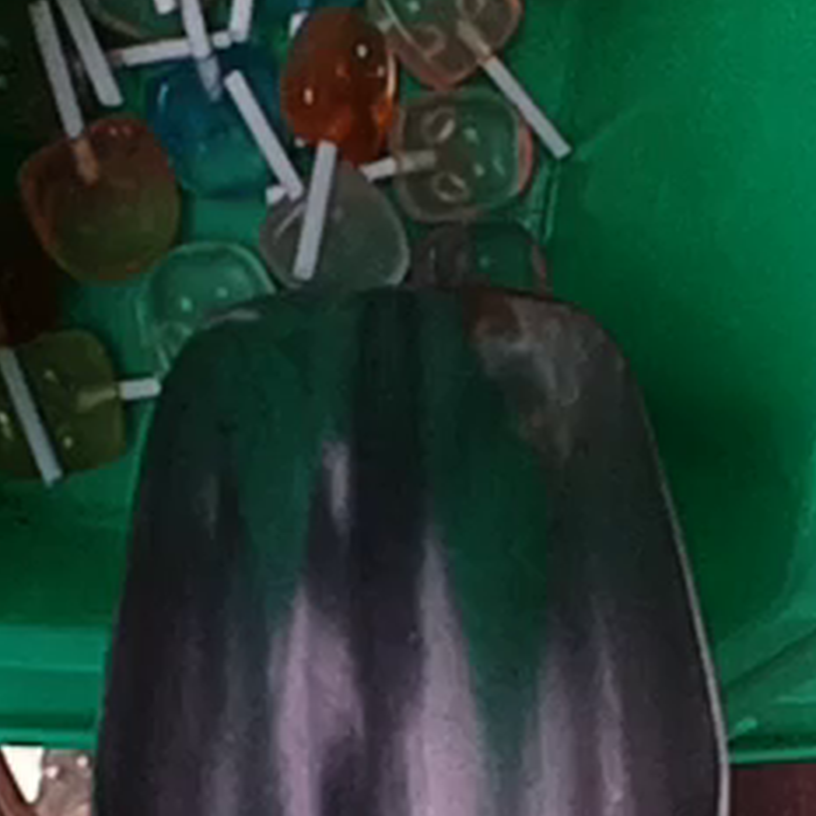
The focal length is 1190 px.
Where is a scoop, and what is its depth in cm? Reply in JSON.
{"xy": [415, 768], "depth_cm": 9.4}
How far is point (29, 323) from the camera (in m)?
0.15
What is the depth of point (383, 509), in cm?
10.2
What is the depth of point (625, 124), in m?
0.17
